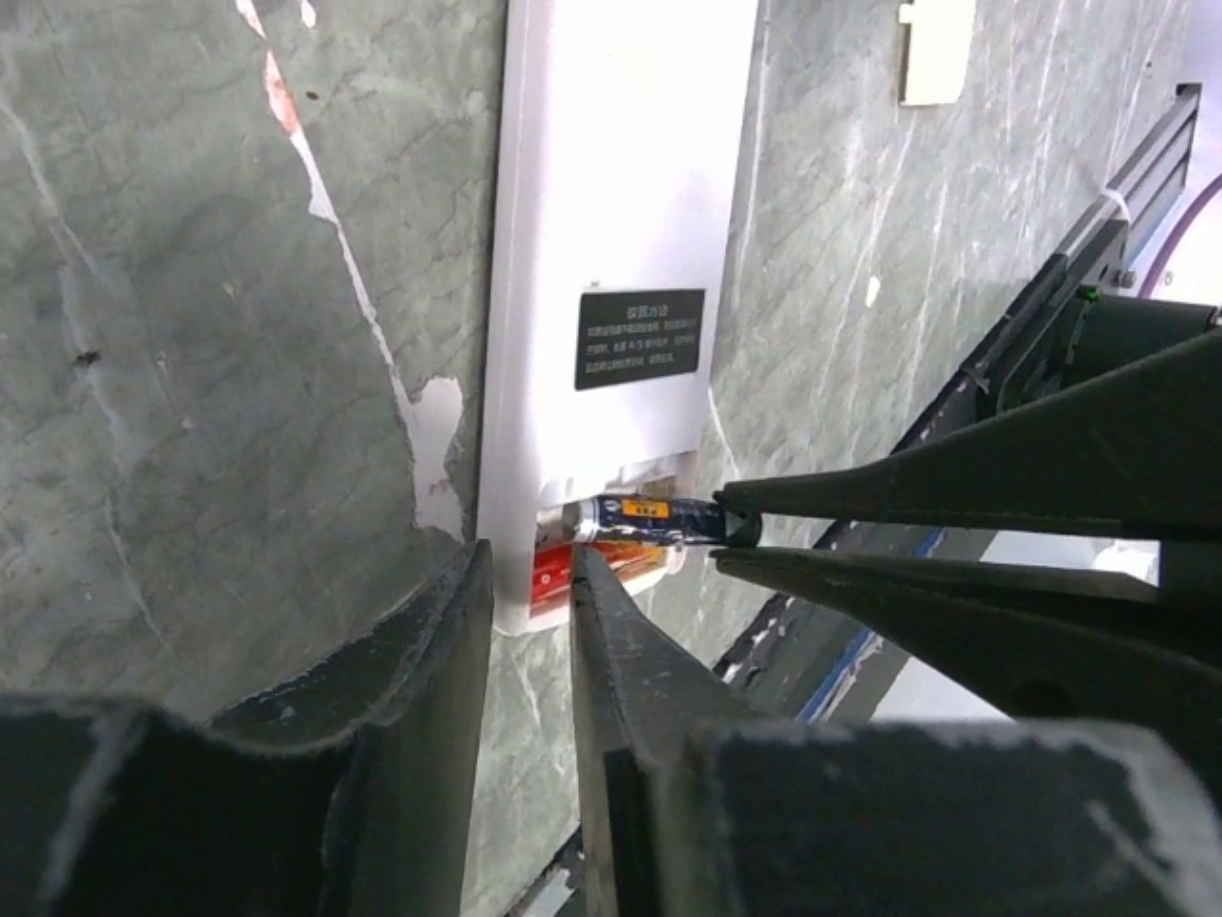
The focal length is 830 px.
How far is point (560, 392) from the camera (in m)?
0.145
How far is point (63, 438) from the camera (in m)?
0.104
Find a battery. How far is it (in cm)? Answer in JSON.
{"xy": [613, 516], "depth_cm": 16.1}
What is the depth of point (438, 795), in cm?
9.1
